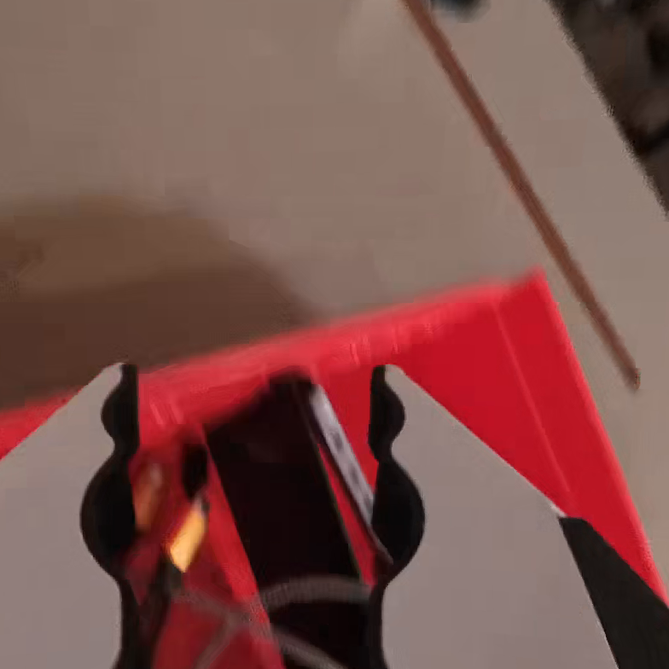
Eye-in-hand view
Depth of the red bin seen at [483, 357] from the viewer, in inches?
13.9 in

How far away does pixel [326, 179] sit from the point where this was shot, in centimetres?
41.8 cm

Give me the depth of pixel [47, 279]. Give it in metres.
0.293 m

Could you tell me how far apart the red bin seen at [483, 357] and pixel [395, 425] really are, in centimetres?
24.4 cm

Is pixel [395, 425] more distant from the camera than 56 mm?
Yes

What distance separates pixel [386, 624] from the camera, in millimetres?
75 mm

